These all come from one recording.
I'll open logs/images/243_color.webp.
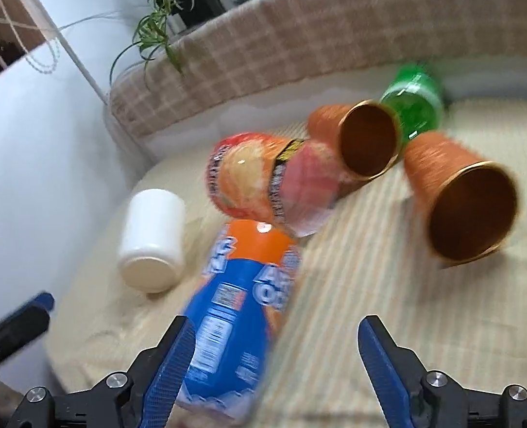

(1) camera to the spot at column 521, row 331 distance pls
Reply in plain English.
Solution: That's 11.5 cm.
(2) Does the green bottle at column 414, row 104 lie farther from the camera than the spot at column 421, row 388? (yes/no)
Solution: yes
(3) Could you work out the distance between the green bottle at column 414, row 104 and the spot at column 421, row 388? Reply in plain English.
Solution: Roughly 25.5 cm.
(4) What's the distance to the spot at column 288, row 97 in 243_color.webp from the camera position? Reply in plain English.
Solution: Approximately 41.7 cm.
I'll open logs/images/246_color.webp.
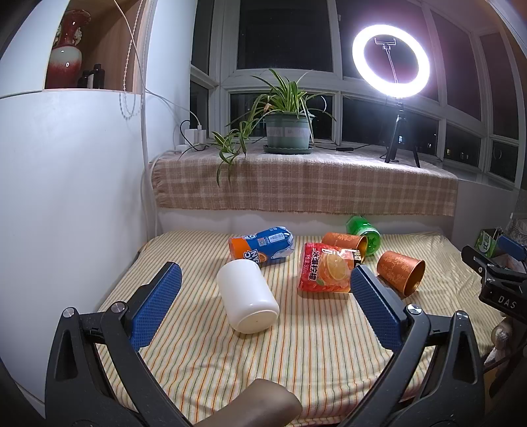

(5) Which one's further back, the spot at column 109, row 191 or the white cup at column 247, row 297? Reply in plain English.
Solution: The spot at column 109, row 191, I'd say.
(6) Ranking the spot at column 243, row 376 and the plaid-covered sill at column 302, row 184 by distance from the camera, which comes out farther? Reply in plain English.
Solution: That would be the plaid-covered sill at column 302, row 184.
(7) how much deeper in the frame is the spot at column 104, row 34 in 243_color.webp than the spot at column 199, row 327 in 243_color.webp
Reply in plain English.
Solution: Roughly 37.6 cm.
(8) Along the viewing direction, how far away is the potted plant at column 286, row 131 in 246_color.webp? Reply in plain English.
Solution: 52.3 cm, roughly.
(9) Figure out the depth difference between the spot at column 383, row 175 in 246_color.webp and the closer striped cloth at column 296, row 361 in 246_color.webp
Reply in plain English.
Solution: Something like 24.2 cm.
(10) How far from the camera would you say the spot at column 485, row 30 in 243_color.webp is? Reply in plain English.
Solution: Depth: 21.7 cm.
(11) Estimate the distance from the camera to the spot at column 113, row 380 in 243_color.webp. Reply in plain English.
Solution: 6.7 cm.
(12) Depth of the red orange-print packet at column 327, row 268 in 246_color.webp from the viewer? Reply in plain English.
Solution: Looks like 28.9 cm.
